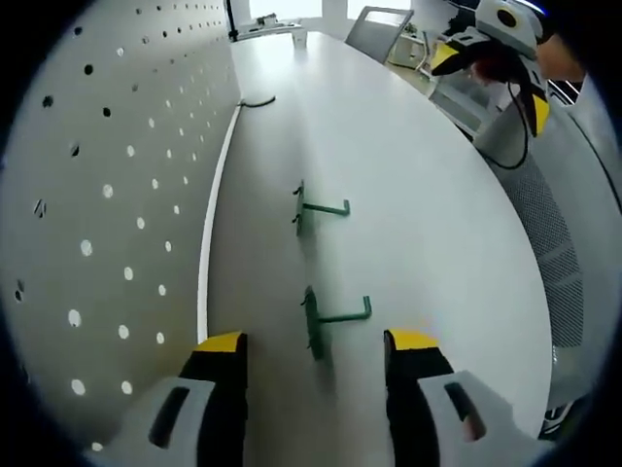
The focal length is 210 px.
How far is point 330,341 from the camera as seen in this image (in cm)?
12.0

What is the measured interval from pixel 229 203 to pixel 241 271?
0.216 feet

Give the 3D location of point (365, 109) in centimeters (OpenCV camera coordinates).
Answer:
(7.6, -18.8, 25.2)

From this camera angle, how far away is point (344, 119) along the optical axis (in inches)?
9.26

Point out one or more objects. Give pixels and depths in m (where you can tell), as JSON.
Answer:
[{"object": "pegboard", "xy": [108, 204]}, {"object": "white table", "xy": [436, 223], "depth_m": 0.160}]

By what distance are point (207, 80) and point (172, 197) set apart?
0.443 ft

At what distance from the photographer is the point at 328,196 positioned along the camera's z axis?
173 mm

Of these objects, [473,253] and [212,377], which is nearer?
[212,377]

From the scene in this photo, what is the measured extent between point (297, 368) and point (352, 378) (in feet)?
0.117

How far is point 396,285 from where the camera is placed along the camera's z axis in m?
0.136

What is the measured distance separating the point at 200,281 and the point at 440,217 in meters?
0.208

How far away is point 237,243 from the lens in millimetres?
153

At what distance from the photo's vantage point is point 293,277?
141 mm

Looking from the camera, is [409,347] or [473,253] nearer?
[409,347]

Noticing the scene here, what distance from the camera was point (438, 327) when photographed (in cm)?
12.0

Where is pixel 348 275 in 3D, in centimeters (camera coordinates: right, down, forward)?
(2.4, 2.6, 14.1)

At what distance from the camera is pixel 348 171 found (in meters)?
0.187

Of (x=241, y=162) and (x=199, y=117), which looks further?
(x=241, y=162)
